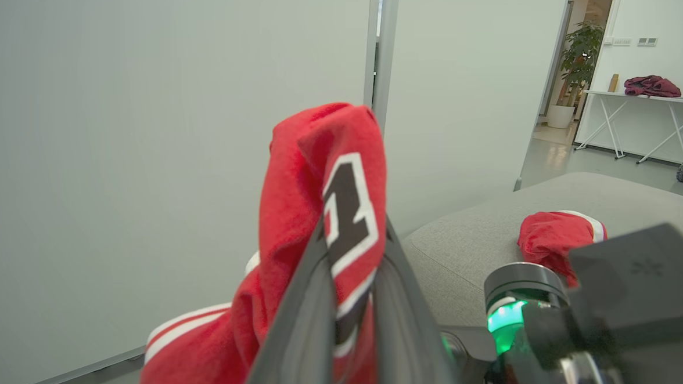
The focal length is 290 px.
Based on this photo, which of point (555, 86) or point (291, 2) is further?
point (555, 86)

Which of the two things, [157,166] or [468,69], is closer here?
[157,166]

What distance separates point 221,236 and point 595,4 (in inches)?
209.71

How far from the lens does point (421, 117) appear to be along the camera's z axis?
2.806 ft

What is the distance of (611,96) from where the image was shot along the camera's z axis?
9.676ft

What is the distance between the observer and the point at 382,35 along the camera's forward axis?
0.692 m

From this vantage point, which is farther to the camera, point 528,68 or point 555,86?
point 555,86

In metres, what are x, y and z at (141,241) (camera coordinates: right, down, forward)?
(-0.381, 0.095, 0.539)

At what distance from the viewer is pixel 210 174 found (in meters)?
0.569

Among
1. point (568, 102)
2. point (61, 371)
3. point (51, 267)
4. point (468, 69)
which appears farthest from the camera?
point (568, 102)

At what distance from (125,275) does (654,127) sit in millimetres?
4329

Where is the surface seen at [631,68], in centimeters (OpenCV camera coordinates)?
(310.8, -131.9, 277.8)

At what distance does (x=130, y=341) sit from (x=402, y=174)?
2.622 feet

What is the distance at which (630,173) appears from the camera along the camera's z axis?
8.293 feet

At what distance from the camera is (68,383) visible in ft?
1.908

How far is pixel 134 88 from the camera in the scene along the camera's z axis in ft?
1.474

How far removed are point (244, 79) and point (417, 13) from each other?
491 mm

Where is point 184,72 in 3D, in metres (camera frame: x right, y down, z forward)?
(-0.272, -0.207, 0.482)

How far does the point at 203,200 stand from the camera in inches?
22.81

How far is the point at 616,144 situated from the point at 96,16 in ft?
14.277

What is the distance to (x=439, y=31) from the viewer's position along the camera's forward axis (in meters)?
0.772

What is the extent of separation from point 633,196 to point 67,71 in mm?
1376

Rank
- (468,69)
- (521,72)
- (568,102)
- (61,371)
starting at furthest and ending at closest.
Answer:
(568,102) > (521,72) > (468,69) > (61,371)
